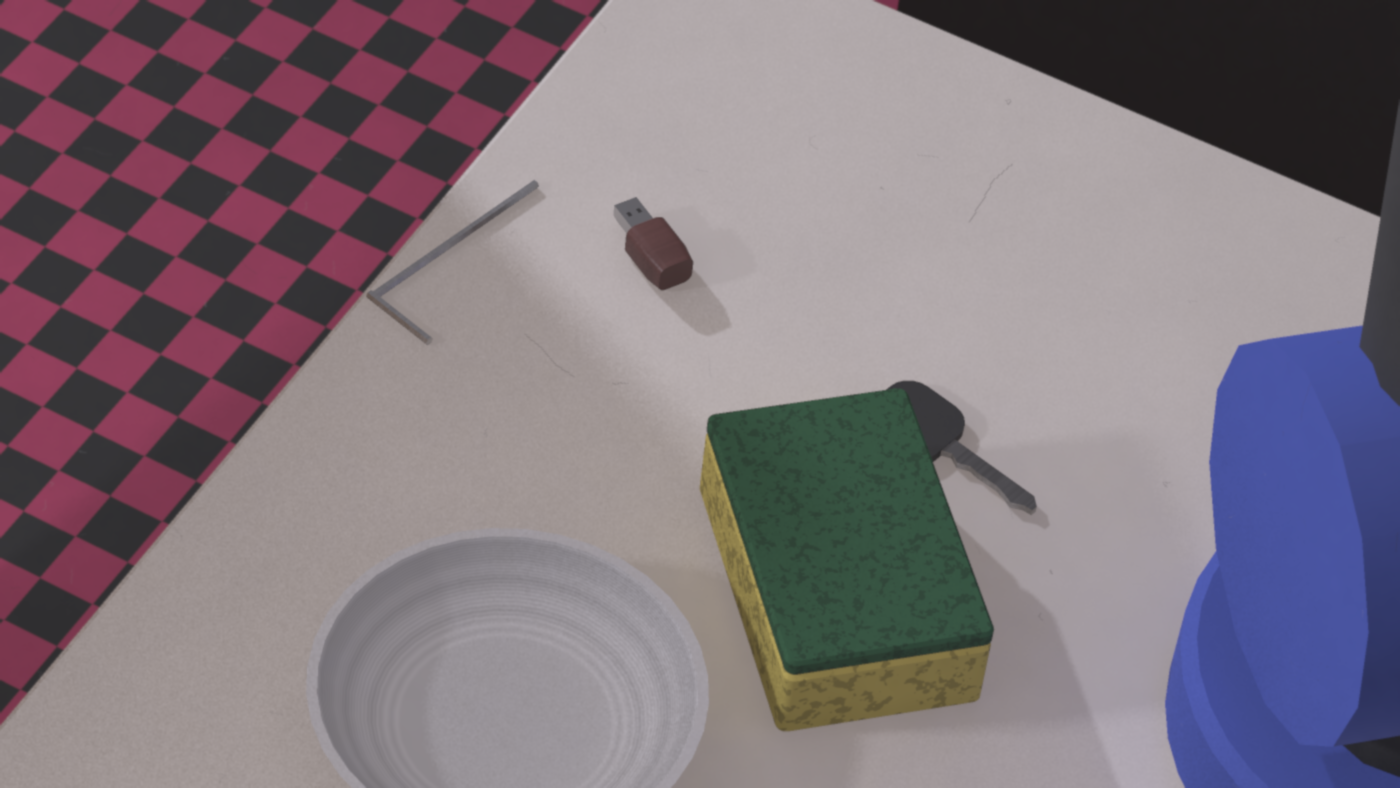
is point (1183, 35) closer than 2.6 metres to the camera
Yes

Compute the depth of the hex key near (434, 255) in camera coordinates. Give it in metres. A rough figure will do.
Approximately 1.3 metres.

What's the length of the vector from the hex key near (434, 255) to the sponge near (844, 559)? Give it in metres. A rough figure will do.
Best guess: 0.2 metres.

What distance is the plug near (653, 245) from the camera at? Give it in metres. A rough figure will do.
1.3 metres.

